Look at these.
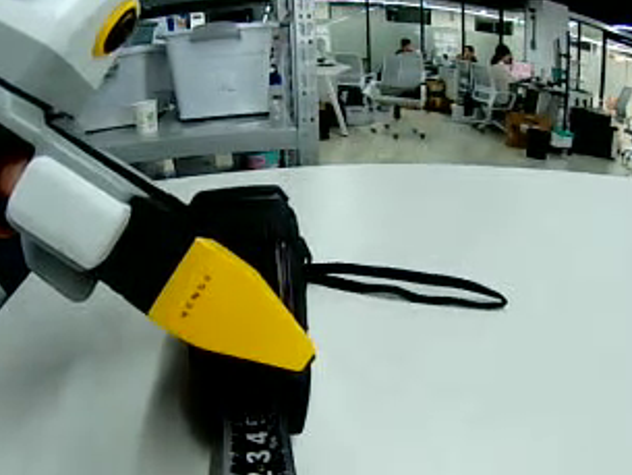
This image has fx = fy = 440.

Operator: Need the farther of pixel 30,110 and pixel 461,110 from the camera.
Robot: pixel 461,110
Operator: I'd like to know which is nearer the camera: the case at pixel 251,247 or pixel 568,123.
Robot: the case at pixel 251,247
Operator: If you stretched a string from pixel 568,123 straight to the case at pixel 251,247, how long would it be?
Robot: about 198.3 in
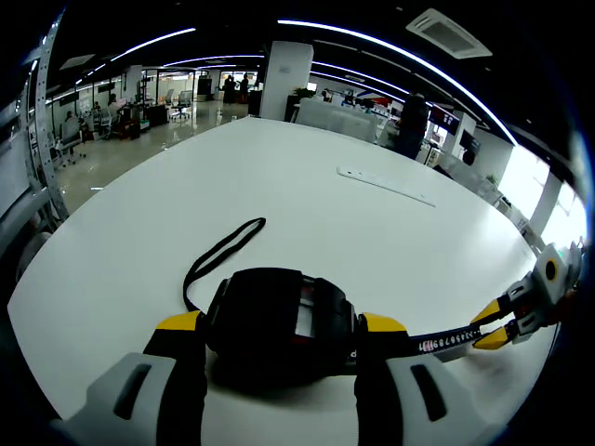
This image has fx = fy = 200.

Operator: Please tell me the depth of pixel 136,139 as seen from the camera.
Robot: about 104.1 in
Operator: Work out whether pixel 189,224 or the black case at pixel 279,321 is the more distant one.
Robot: pixel 189,224
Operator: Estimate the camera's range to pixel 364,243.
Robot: about 10.0 in
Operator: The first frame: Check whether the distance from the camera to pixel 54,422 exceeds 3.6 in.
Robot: yes
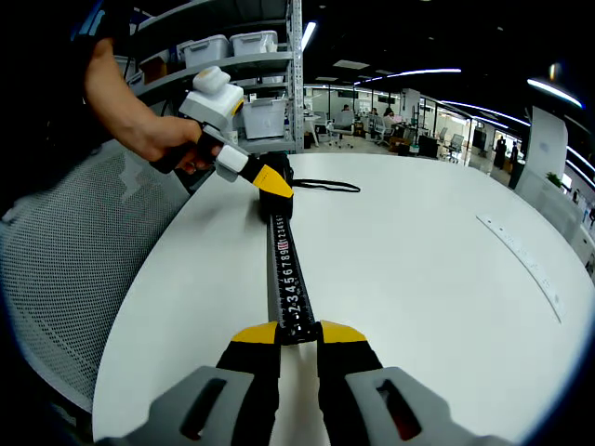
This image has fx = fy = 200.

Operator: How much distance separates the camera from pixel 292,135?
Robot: about 44.8 in
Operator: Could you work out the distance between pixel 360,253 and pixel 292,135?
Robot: about 44.1 in
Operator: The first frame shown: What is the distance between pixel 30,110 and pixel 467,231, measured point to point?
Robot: about 12.8 in
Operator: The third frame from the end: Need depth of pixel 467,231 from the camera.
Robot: about 14.1 in
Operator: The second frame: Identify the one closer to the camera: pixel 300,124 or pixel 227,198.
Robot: pixel 227,198
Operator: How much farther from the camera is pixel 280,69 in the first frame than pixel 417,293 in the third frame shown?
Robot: 39.7 in
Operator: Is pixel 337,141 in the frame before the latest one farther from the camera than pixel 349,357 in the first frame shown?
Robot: yes
